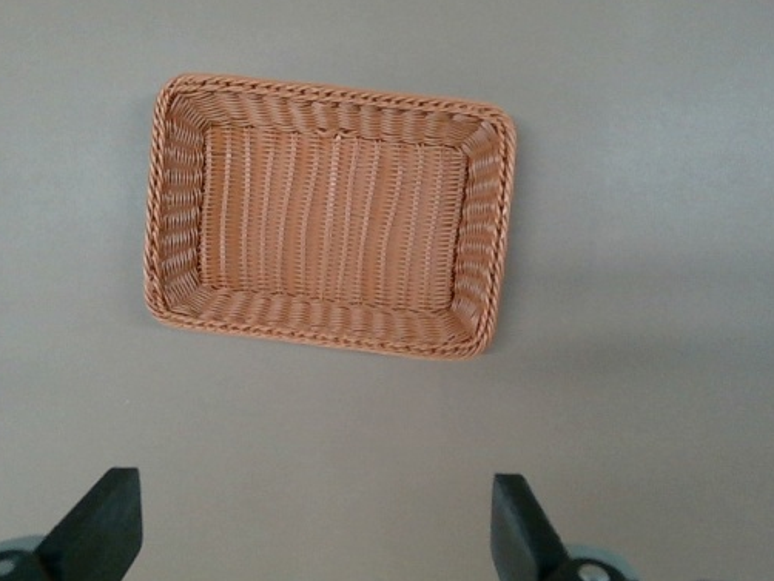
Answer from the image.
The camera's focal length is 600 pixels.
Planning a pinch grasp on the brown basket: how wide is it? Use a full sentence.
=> The width of the brown basket is 242 mm.
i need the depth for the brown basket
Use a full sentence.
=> The brown basket is at a depth of 624 mm.
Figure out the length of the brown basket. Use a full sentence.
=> The span of the brown basket along its longest direction is 342 mm.
